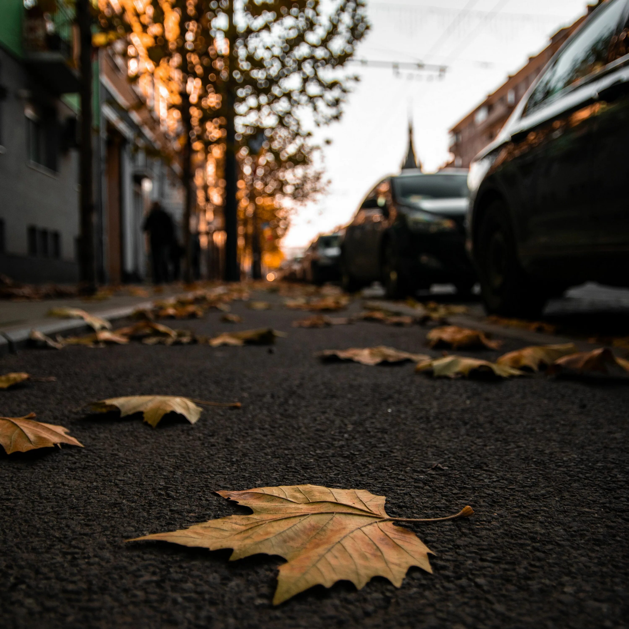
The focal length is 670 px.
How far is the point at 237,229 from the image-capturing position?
717 inches

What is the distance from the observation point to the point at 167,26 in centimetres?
1166

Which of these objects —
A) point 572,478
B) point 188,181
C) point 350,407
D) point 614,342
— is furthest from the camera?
point 188,181

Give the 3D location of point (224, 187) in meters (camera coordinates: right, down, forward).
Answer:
(-2.71, -3.78, 20.03)

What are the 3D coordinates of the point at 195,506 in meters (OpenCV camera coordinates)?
(-0.24, 0.38, 1.33)

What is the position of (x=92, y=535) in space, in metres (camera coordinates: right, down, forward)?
(-0.40, 0.39, 1.19)

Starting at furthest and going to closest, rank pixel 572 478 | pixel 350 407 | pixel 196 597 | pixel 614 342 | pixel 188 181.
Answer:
pixel 188 181, pixel 614 342, pixel 350 407, pixel 572 478, pixel 196 597

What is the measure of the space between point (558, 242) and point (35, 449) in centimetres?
310

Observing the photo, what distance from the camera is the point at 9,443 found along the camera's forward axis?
1.67 m

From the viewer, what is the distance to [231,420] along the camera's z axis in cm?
210

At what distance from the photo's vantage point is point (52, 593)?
0.98 meters

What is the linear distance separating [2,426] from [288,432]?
77 centimetres

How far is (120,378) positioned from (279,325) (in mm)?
2673

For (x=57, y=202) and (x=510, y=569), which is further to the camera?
(x=57, y=202)

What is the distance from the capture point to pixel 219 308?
23.1 feet

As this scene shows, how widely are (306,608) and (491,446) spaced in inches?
38.1

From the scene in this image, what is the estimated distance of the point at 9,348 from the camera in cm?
348

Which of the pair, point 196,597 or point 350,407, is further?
point 350,407

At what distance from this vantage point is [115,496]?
139cm

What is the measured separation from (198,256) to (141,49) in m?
11.6

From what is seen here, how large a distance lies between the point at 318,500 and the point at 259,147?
13629 millimetres

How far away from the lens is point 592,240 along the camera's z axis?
11.6ft
